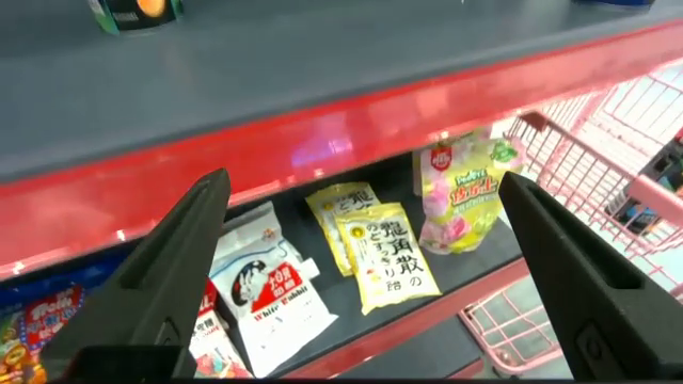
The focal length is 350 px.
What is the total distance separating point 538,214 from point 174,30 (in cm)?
28.9

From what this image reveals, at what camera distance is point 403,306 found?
55.5cm

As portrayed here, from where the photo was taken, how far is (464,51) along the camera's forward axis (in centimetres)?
23.7

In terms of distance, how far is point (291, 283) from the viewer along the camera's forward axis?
532mm

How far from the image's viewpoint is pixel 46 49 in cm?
25.2

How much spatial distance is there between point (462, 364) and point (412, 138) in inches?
32.82

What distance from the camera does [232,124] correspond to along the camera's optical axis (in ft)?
0.60

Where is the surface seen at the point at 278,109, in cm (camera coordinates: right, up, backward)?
(-3.6, 4.9, -19.0)

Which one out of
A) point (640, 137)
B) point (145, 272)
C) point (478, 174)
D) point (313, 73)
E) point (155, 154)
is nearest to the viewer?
point (145, 272)

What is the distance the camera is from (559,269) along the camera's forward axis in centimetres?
9.7

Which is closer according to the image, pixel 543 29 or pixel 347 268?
pixel 543 29

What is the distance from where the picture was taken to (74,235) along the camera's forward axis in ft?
0.55

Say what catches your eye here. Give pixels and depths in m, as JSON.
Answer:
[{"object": "grey metal shelf", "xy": [320, 64], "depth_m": 0.224}, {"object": "yellow printed packets", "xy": [390, 261], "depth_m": 0.580}]

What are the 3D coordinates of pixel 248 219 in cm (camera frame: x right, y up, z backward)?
(-16.1, -3.2, -59.4)

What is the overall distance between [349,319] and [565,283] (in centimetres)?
47.5

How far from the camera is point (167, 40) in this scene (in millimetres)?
260

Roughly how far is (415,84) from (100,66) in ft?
0.68
